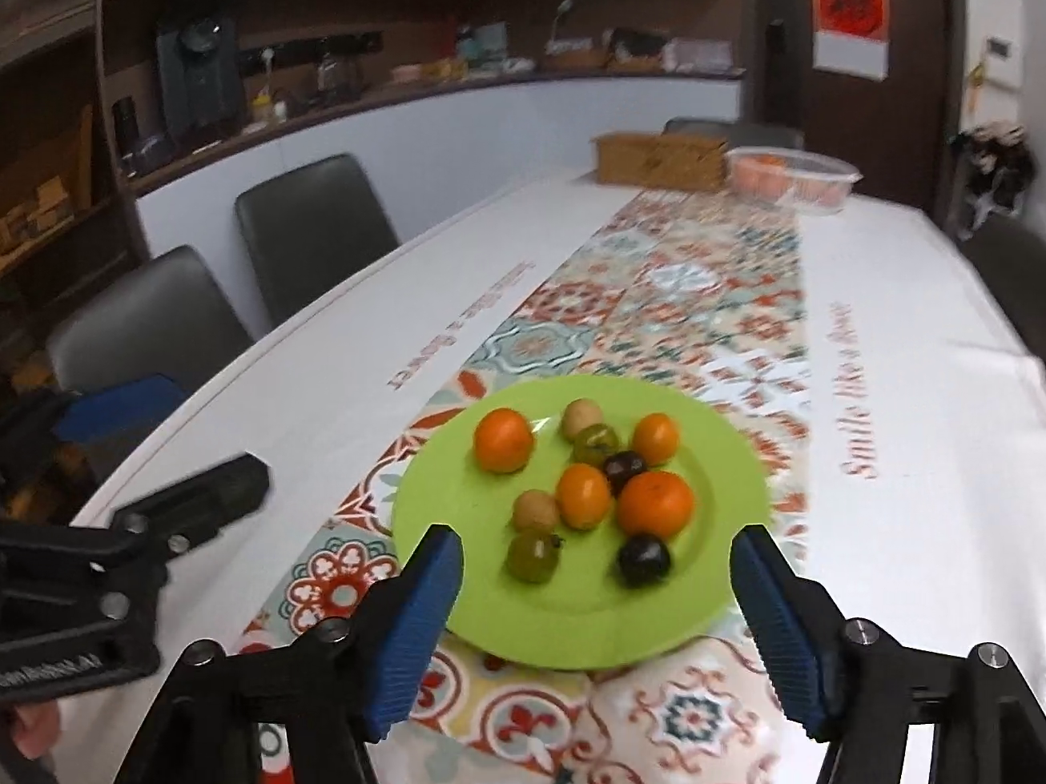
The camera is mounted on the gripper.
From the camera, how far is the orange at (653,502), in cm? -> around 24.9 centimeters
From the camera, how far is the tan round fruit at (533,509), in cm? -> around 25.6 centimeters
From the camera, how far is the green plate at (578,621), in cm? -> around 21.9 centimeters
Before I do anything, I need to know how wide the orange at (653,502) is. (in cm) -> around 4.0 centimeters
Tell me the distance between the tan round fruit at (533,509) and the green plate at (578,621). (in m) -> around 0.065 meters
